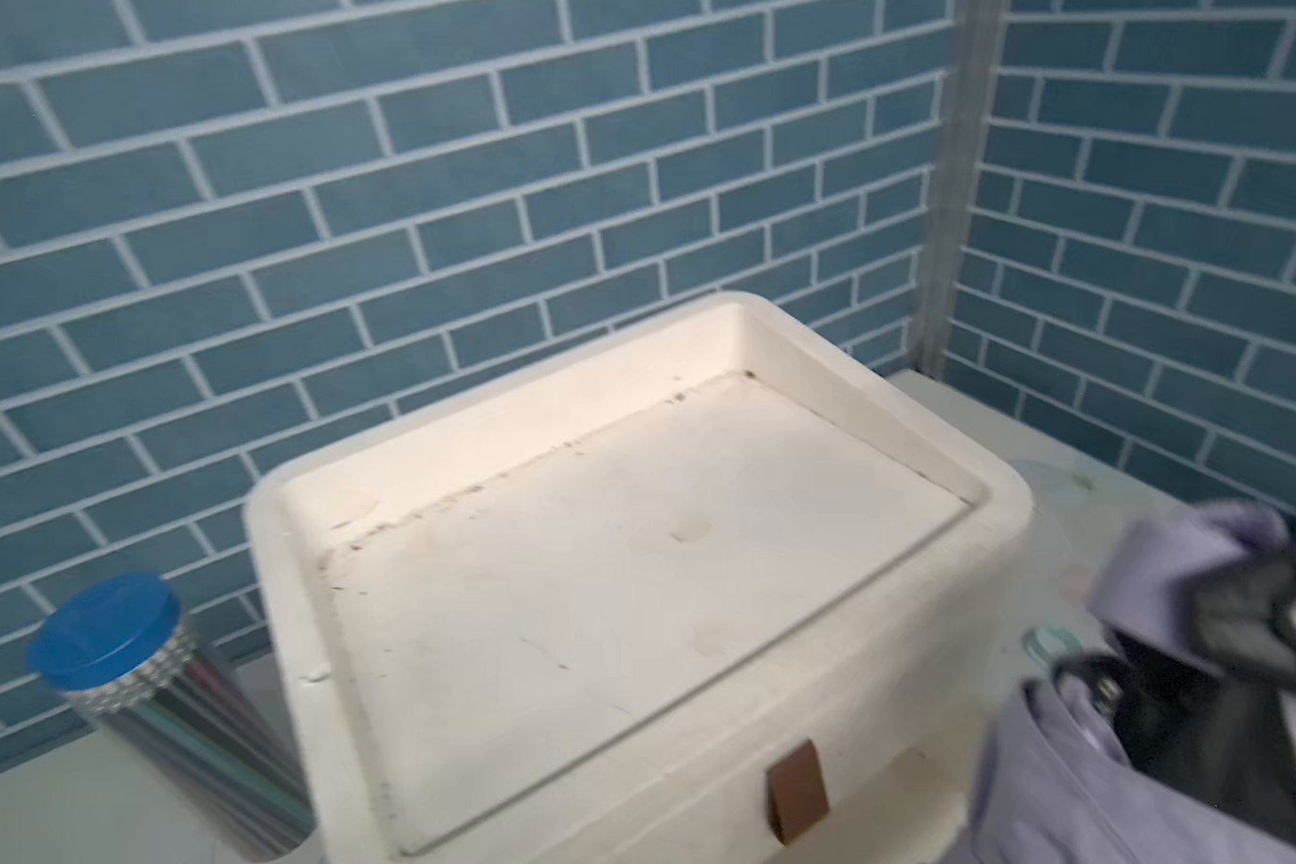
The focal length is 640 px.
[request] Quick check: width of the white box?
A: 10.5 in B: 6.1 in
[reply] A
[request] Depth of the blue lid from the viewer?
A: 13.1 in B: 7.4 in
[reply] A
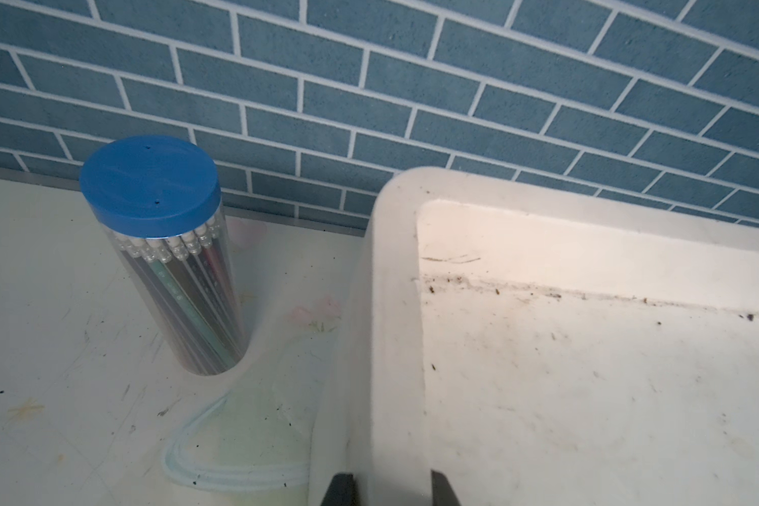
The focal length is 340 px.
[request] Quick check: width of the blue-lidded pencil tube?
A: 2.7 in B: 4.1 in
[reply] A
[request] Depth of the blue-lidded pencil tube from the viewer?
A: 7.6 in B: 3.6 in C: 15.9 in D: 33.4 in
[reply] A
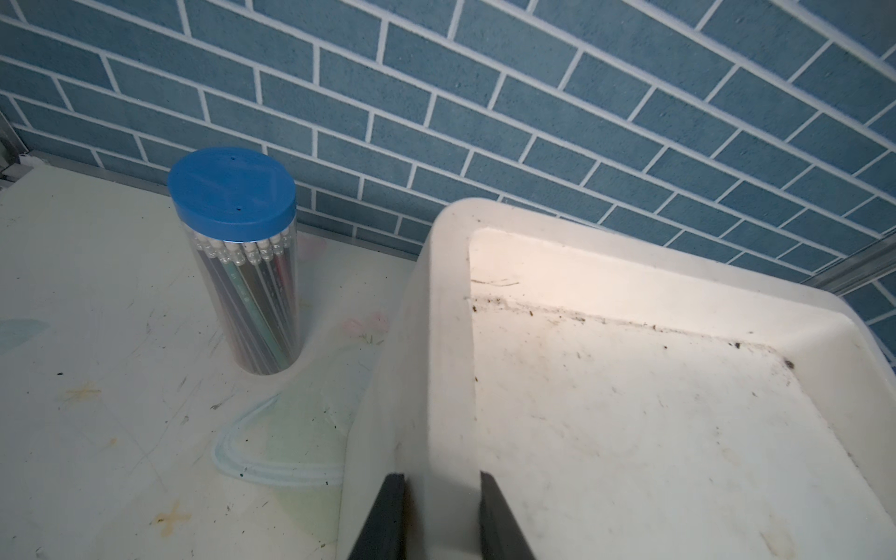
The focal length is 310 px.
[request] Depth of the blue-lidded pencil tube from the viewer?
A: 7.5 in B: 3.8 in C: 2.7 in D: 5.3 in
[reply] A
